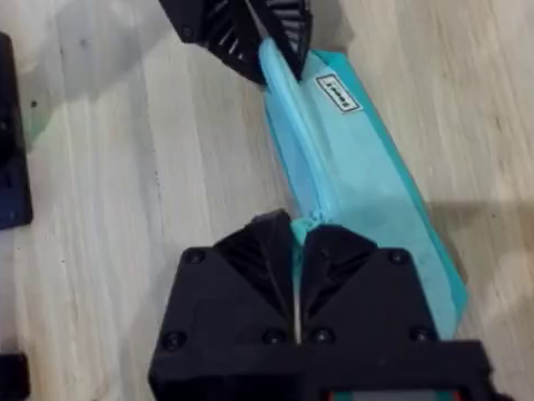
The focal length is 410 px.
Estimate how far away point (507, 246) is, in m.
0.287
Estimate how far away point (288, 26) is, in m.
0.245
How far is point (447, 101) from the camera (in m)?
0.300
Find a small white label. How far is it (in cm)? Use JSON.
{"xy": [334, 88], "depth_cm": 27.4}
